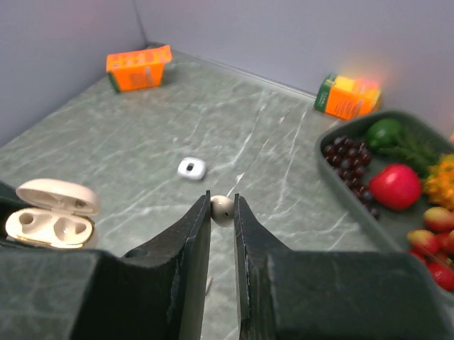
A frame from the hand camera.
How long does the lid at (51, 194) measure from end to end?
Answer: 5.2cm.
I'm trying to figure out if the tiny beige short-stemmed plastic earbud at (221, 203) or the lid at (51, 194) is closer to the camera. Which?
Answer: The tiny beige short-stemmed plastic earbud.
